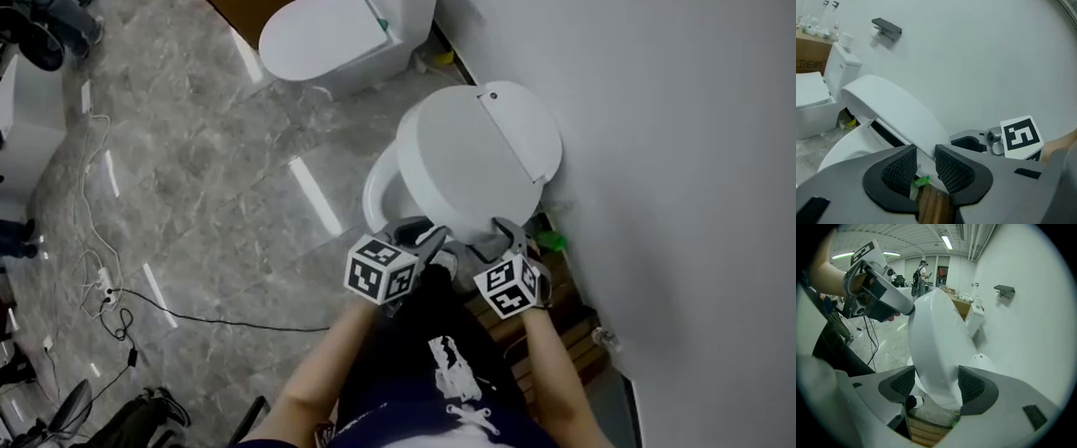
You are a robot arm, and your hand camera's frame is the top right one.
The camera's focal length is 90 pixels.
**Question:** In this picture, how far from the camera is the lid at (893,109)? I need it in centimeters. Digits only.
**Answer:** 9.9

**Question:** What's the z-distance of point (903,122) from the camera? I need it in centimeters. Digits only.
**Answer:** 10.1

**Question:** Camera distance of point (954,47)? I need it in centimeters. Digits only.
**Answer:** 50.7

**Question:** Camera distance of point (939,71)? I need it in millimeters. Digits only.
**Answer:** 566

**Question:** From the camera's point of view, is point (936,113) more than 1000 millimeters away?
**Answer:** no

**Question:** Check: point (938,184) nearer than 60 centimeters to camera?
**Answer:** no

